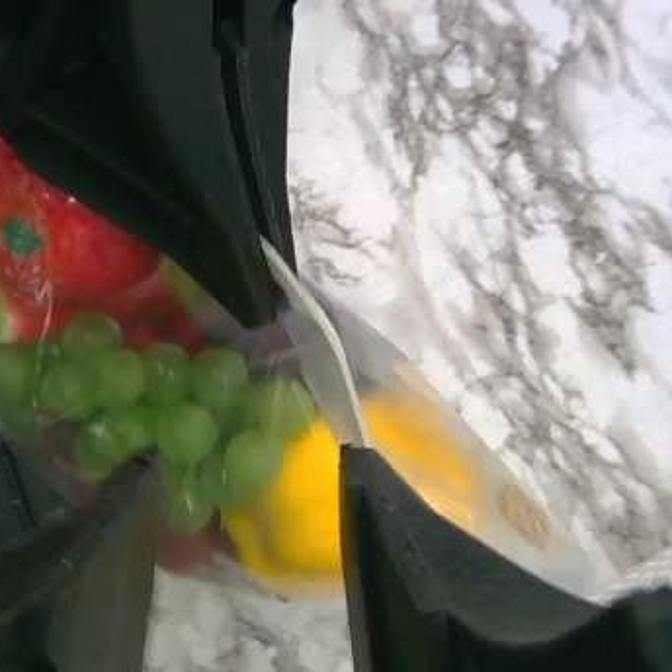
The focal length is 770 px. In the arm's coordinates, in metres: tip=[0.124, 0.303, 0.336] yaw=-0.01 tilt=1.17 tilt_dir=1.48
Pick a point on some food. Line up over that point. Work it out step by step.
Food: at (51, 251)
Where the gripper would land: (218, 510)
Offset right in the image ≈ -0.050 m
Offset up in the image ≈ 0.065 m
Image right, in the arm's axes = (cos(yaw), sin(yaw)) = (cos(-0.01), sin(-0.01)) = (1.000, -0.010)
Image up, in the arm's axes = (-sin(yaw), cos(yaw)) = (0.010, 1.000)
Move = offset right × image right + offset up × image up = -0.050 × (1.000, -0.010) + 0.065 × (0.010, 1.000) = (-0.049, 0.066) m
New position = tip + move = (0.124, 0.303) + (-0.049, 0.066) = (0.075, 0.369) m
Distance to move = √((-0.049)² + 0.066²) = 0.082 m
Lined up before the move (within 0.02 m)? 0.082 ≥ 0.02, so no
